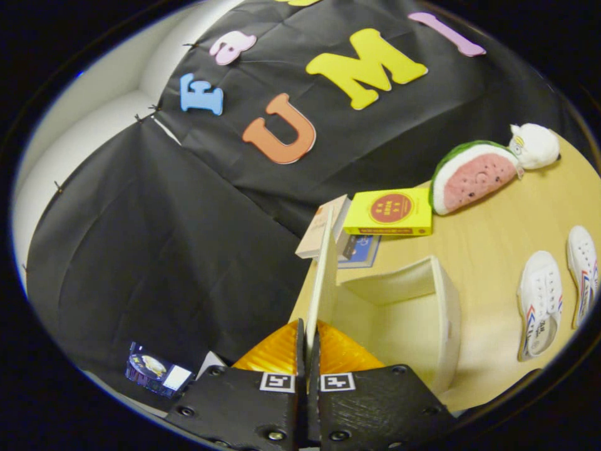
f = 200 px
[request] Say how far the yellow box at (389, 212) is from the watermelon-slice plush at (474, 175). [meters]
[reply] 0.287 m
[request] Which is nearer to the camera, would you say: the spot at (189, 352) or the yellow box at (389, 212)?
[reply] The yellow box at (389, 212)
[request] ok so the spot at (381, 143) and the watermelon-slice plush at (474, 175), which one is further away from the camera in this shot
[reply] The spot at (381, 143)
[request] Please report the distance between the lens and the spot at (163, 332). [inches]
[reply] 28.9 in
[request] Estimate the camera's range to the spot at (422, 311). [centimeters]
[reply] 33.0 cm
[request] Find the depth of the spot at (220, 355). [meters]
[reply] 0.852 m
